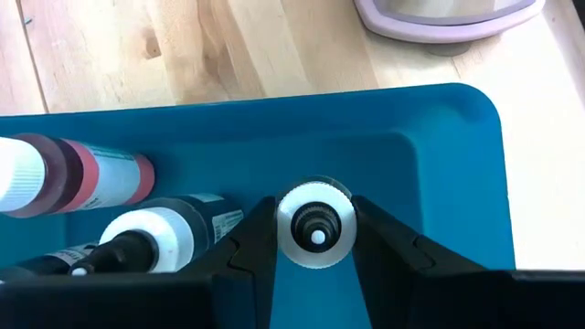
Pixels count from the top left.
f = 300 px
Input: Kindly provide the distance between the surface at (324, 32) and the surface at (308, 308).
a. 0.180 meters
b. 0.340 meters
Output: a
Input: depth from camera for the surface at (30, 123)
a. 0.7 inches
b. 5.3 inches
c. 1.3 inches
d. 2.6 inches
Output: b
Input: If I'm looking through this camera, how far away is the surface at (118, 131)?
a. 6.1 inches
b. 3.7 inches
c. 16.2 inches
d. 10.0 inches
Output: a
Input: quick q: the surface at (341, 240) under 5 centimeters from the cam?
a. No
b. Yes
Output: a
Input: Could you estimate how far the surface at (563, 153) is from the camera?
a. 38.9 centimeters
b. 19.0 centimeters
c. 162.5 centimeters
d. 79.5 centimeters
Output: b
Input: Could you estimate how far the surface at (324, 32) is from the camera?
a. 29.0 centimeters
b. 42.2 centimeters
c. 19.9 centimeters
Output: c
